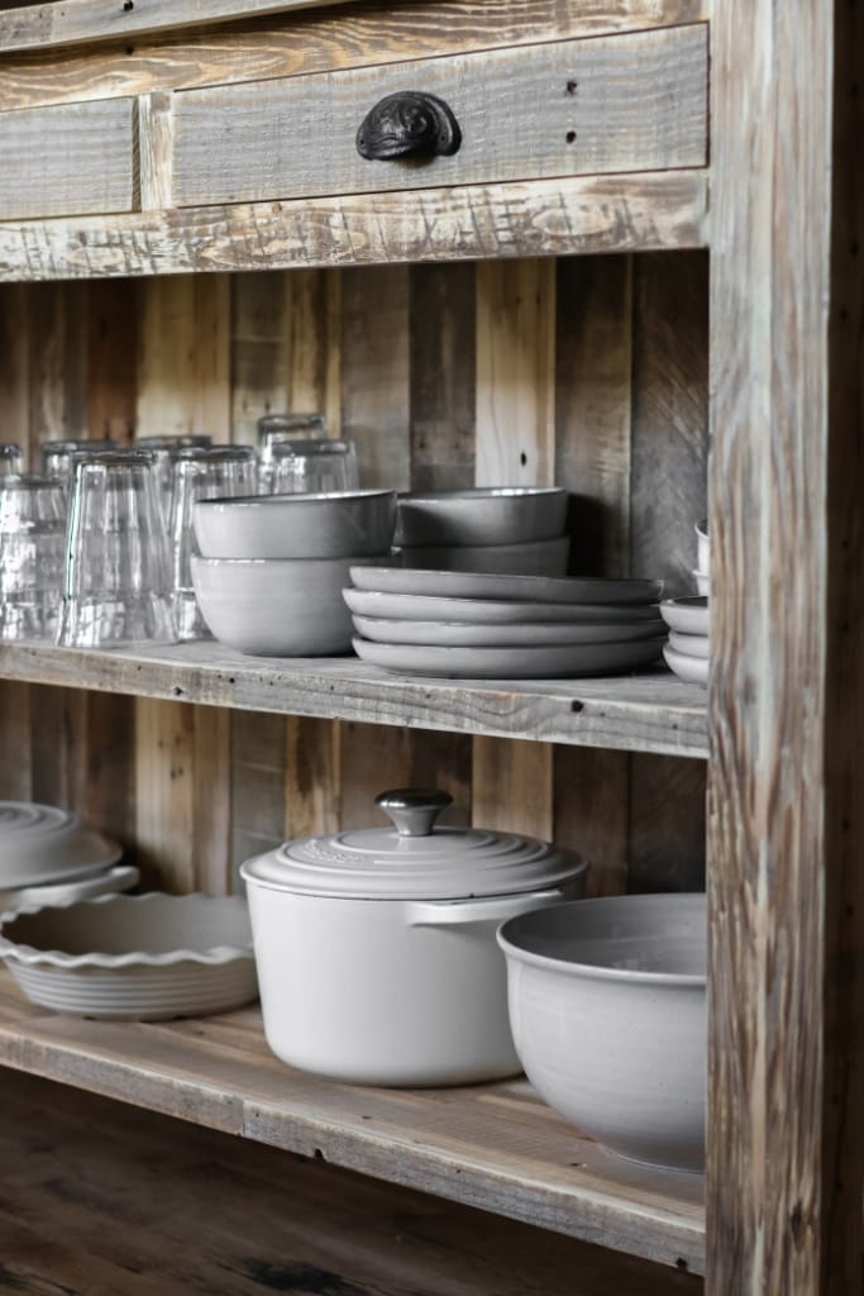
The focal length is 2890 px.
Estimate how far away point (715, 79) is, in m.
1.749
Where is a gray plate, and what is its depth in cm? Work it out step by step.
Location: (495, 610)
Opposite edges: (344, 600), (660, 618)
Apparent size = sqrt((660 - 344)^2 + (618 - 600)^2) = 317 px
Real size ≈ 21.6 cm
Distance from the camera = focal length * real size / apparent size = 2890 * 21.6 / 317 = 196.9 cm
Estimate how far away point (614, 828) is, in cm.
230.3
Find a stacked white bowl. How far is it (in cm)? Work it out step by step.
Location: (285, 568)
Opposite edges: (203, 609), (394, 510)
Apparent size = sqrt((394 - 203)^2 + (609 - 510)^2) = 215 px
Real size ≈ 15.6 cm
Distance from the camera = focal length * real size / apparent size = 2890 * 15.6 / 215 = 209.7 cm
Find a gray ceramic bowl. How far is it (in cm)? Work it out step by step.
Location: (616, 1019)
Opposite edges: (581, 903), (658, 1165)
Apparent size = sqrt((658 - 581)^2 + (1165 - 903)^2) = 273 px
Real size ≈ 18.1 cm
Distance from the camera = focal length * real size / apparent size = 2890 * 18.1 / 273 = 191.6 cm
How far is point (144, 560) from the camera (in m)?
2.239
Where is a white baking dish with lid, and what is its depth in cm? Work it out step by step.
Location: (396, 946)
Opposite edges: (265, 1030), (549, 844)
Apparent size = sqrt((549 - 265)^2 + (1030 - 844)^2) = 339 px
Real size ≈ 24.8 cm
Distance from the camera = focal length * real size / apparent size = 2890 * 24.8 / 339 = 211.4 cm
